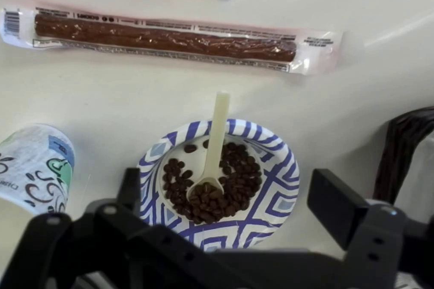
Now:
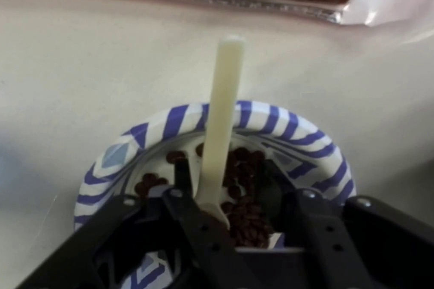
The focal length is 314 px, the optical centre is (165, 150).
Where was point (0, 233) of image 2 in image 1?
[75, 197]
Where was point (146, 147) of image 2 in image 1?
[175, 144]
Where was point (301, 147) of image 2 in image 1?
[264, 144]
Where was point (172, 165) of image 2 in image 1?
[187, 154]
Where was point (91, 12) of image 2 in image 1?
[142, 65]
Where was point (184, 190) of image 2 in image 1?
on the gripper
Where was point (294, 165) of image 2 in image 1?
[263, 154]
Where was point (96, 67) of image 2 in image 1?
[143, 95]
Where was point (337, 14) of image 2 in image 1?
[286, 67]
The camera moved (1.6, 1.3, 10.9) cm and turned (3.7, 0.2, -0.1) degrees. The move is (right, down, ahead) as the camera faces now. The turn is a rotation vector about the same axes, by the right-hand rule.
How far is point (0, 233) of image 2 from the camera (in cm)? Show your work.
In image 1: (75, 197)
Lens distortion: small
With the camera's turn undone = (75, 197) rotated by (-3.7, -0.2, 0.1) degrees = (73, 218)
Shift in x = 73 - 0 = 73 px
Pixels from centre = 73 - 165 = -92 px
Depth = (focal length · move right - pixels from centre · move ahead) / shift = (314 · 1.6 - (-92) · 10.9) / 73 = (502.4 - (-1002.8)) / 73 = 1505.2 / 73 = 20.6 cm
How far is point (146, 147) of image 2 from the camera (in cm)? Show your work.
In image 1: (175, 144)
Lens distortion: small
With the camera's turn undone = (175, 144) rotated by (-3.7, -0.2, 0.1) degrees = (174, 164)
Shift in x = 174 - 146 = 28 px
Pixels from centre = 174 - 165 = 9 px
Depth = (focal length · move right - pixels from centre · move ahead) / shift = (314 · 1.6 - 9 · 10.9) / 28 = (502.4 - 98.1) / 28 = 404.3 / 28 = 14.4 cm
